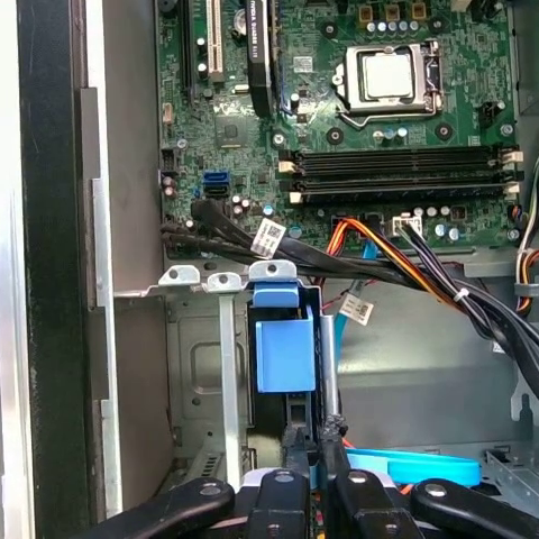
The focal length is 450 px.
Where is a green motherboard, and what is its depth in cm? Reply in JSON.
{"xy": [212, 131], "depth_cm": 30.5}
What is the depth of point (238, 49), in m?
0.305
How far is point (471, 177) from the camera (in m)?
0.293
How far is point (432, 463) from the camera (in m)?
0.165
